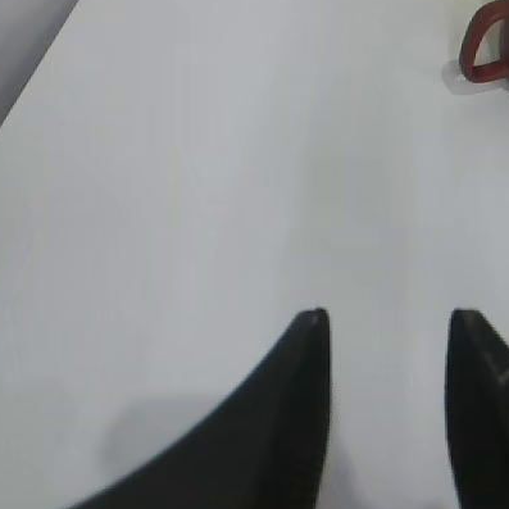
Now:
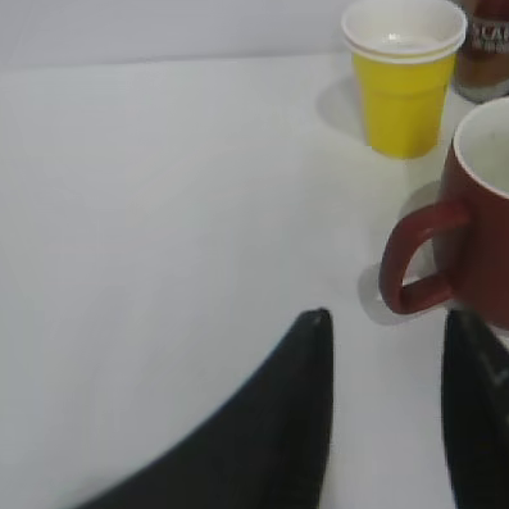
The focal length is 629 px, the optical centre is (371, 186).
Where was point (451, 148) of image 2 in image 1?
out of view
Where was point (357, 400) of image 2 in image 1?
[437, 133]
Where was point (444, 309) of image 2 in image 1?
[502, 89]
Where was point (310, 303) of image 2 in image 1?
[407, 79]
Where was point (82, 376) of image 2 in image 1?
[255, 106]
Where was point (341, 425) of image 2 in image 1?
[426, 144]
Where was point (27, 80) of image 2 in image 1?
out of view
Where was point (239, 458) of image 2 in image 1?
on the gripper
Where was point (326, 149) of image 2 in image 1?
out of view
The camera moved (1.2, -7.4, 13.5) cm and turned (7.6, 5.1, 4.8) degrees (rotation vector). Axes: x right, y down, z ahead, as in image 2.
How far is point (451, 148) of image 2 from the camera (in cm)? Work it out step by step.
Match in image 1: out of view, so can't triangulate
Depth ≈ 27.7 cm
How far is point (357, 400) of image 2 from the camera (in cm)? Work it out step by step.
Match in image 1: (437, 133)
Lens distortion: small
Corrected for the turn = (437, 133) rotated by (-7.6, -5.1, -4.8) degrees = (380, 214)
Shift in y = 214 − 400 = -186 px
Pixels from centre = 214 − 186 = 28 px
Depth = (focal length × move down − pixels from centre × move ahead) ÷ shift = (629 × (-7.4) − 28 × 13.5) ÷ (-186) = (-4654.6 − 378) ÷ (-186) = -5032.6 ÷ (-186) = 27.1 cm
